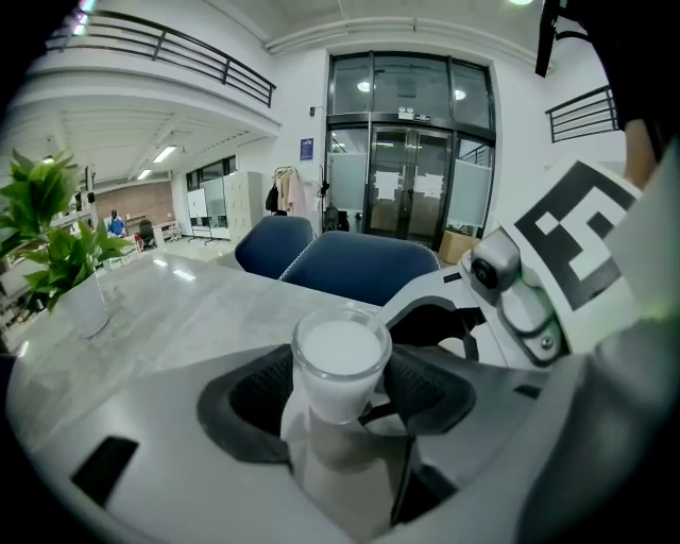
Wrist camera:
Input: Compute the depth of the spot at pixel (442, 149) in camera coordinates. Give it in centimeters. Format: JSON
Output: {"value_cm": 235.3}
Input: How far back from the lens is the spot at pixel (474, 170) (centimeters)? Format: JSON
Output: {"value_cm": 232.0}
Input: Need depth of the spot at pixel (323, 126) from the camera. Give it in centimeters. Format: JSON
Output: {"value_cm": 259.7}
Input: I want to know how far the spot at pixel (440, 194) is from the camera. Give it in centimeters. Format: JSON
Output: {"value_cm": 271.1}
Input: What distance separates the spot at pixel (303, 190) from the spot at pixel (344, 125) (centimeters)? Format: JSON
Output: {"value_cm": 162.5}
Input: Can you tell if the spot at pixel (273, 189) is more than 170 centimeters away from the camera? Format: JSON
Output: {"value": true}
